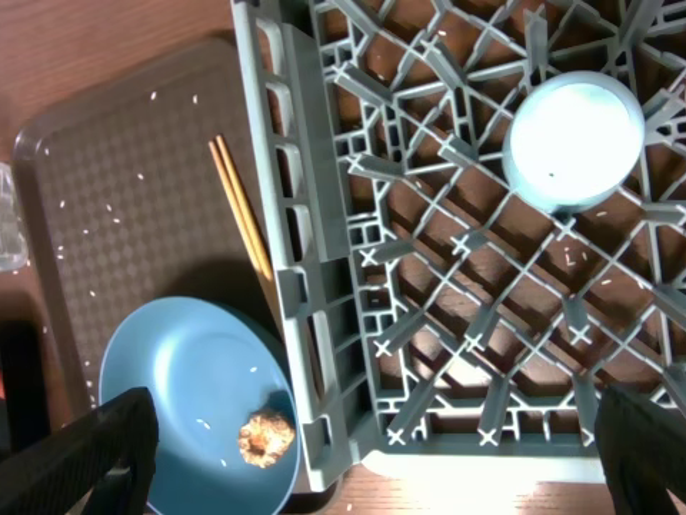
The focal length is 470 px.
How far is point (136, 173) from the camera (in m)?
0.43
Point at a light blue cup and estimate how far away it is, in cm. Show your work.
Location: (573, 143)
Endpoints: (521, 107), (625, 177)
Size in the image = sqrt((625 - 521)**2 + (177 - 107)**2) = 125 px
Physical size ~ 5.6 cm
Depth = focal length * physical size / size in the image = 470 * 5.6 / 125 = 21.1 cm
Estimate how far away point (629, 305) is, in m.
0.30
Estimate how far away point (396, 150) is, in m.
0.33
